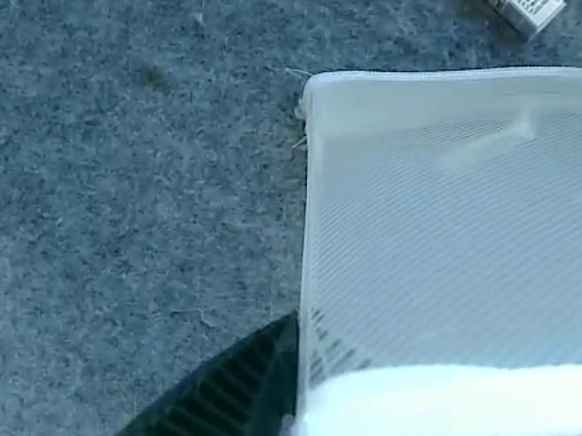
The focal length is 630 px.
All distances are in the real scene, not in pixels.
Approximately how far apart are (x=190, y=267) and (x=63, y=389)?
0.079m

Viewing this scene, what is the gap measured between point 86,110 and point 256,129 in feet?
0.244

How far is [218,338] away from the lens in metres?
0.269

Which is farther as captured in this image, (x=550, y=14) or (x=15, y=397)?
(x=15, y=397)

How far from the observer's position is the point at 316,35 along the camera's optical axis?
26.5 centimetres

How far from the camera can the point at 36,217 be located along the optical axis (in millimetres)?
281

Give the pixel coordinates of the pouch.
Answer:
(500, 213)

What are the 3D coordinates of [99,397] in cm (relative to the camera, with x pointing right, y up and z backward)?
(-8.3, -7.8, -27.6)

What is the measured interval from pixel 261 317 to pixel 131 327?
5.7 centimetres

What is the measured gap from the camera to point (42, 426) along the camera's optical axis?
0.279m

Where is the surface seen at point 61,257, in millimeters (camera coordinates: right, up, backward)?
(-100, -17, -279)

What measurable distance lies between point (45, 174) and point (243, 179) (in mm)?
87

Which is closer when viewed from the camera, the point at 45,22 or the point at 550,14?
the point at 550,14

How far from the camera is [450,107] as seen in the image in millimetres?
244

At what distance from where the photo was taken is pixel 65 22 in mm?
280

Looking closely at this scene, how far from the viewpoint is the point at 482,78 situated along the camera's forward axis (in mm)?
250

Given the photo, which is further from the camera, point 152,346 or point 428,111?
point 152,346

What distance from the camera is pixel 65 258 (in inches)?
10.97
